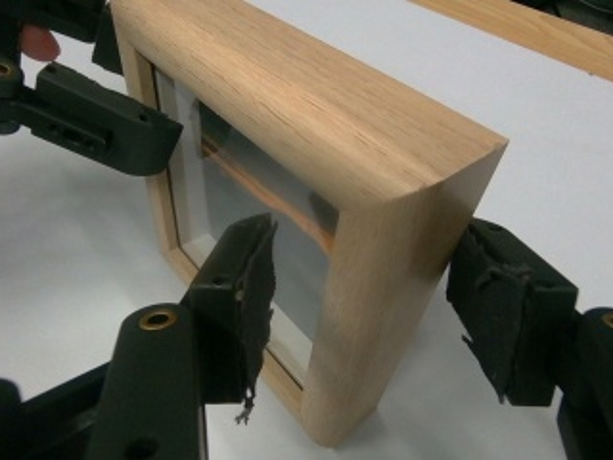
camera-to-point (x=391, y=152) distance (inches) ... 3
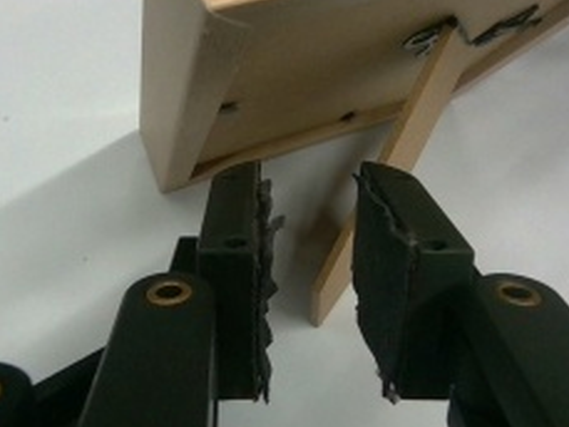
camera-to-point (x=160, y=229) distance (inches) ... 7
